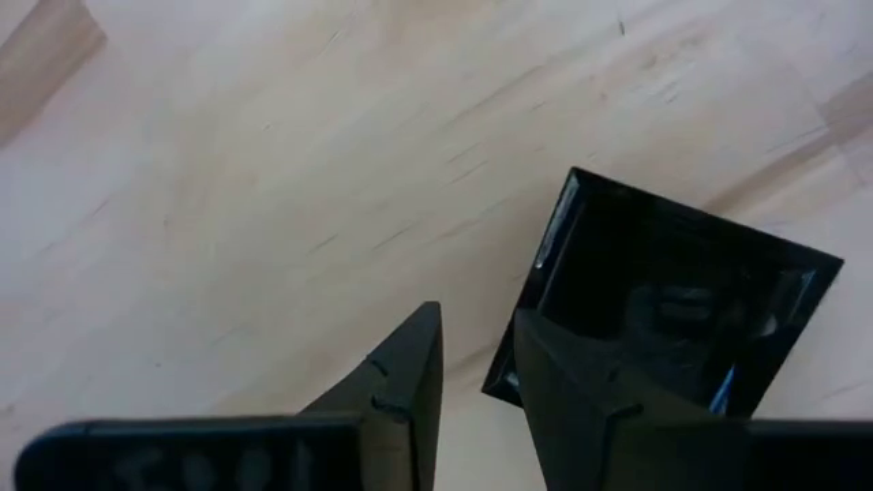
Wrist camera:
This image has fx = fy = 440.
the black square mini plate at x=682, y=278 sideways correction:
Right: 0.046 m.
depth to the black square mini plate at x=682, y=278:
0.101 m.
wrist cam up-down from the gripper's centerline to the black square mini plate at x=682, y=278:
Up: 0.014 m.
